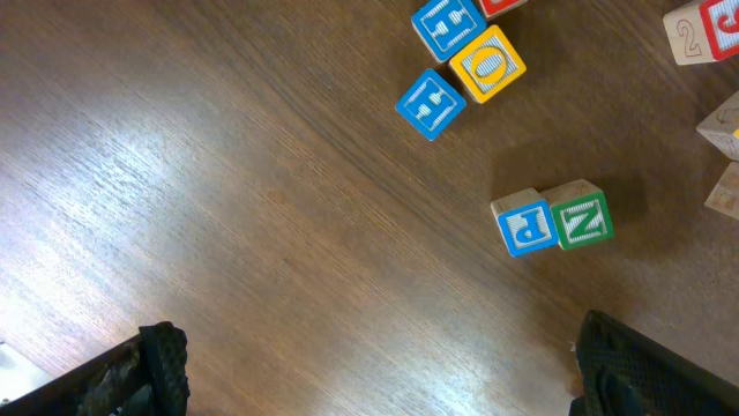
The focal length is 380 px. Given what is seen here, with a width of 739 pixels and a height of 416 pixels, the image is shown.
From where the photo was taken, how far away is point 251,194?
0.285 meters

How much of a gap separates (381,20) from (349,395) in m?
0.298

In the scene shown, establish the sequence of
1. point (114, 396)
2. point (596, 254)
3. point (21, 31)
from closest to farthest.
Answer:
1. point (114, 396)
2. point (596, 254)
3. point (21, 31)

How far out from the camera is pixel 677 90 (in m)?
0.218

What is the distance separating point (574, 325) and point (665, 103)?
0.159 meters

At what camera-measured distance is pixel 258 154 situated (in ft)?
0.900

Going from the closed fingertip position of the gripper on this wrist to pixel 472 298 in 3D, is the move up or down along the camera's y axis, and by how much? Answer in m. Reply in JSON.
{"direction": "down", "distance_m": 0.033}

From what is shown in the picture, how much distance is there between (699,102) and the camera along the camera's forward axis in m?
0.218

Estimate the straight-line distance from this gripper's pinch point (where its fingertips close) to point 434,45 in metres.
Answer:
0.170

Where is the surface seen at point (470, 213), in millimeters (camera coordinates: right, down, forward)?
(69, 3, 261)

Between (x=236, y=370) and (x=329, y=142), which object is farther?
(x=236, y=370)

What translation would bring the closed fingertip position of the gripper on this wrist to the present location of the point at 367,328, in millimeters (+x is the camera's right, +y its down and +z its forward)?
(-2, 63, 208)

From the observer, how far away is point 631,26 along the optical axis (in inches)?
8.36

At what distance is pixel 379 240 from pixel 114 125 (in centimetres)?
22.3

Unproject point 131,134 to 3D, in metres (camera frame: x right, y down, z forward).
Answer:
(-0.185, -0.057, 0.287)

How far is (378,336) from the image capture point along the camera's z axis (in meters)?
0.304

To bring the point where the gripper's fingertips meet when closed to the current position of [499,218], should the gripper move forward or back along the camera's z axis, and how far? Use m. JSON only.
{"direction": "forward", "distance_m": 0.132}

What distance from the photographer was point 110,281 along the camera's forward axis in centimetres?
33.5

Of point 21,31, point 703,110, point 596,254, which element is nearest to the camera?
point 703,110

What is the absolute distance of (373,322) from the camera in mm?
301

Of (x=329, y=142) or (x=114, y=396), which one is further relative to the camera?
(x=329, y=142)

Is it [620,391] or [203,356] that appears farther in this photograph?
[203,356]

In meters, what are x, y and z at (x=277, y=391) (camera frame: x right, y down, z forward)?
(-0.085, 0.166, 0.340)

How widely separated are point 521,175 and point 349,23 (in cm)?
14.8

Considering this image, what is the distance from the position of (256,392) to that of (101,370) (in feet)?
1.032

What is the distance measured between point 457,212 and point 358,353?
0.480ft

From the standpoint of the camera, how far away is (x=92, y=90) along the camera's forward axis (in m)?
0.282
